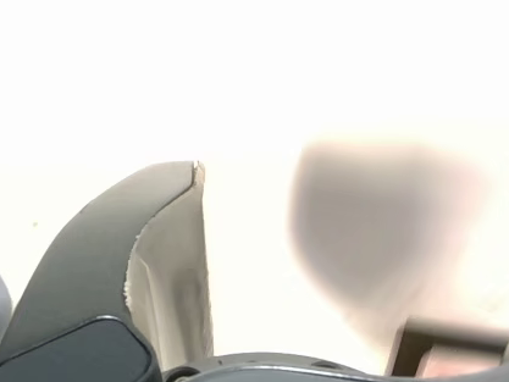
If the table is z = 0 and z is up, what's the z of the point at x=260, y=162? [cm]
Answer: 0.0 cm
